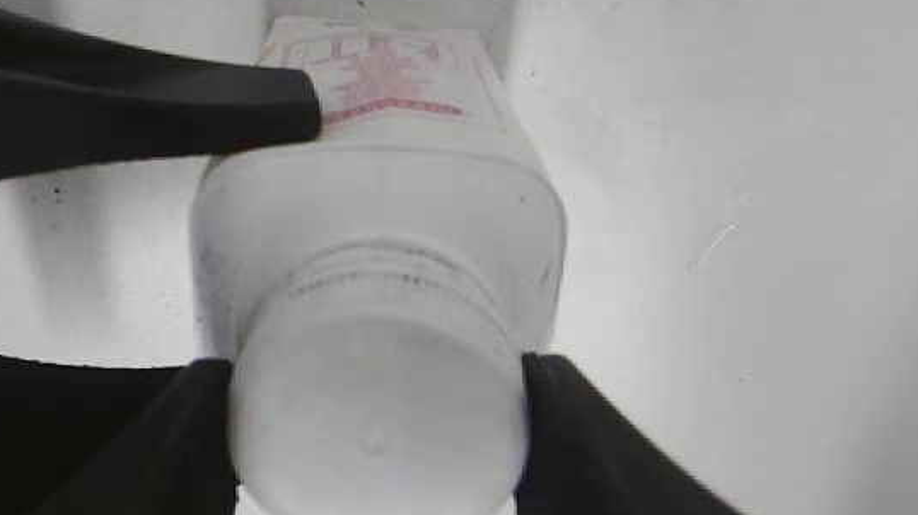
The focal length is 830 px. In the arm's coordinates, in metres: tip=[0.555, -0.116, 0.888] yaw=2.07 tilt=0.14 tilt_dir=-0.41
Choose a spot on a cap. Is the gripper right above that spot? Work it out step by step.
Cap: pixel (376, 437)
Spot straight below the gripper: (380, 419)
Error right in the picture ≈ 0.001 m
Error up in the picture ≈ 0.011 m (measured in the arm's xy plane; from this camera angle, the point appears below the landing spot)
Picture right, in the arm's axes = (cos(yaw), sin(yaw)) = (cos(2.07), sin(2.07)) = (-0.479, 0.878)
Picture up, in the arm's axes = (-sin(yaw), cos(yaw)) = (-0.878, -0.479)
Move = error right × picture right + error up × picture up = 0.001 × (-0.479, 0.878) + 0.011 × (-0.878, -0.479) = (-0.010, -0.004) m
Goal = tip + move = (0.555, -0.116) + (-0.010, -0.004) = (0.545, -0.120) m
Distance to move = √((-0.010)² + (-0.004)²) = 0.011 m
Lined up (within 0.02 m)? 0.011 < 0.02, so yes
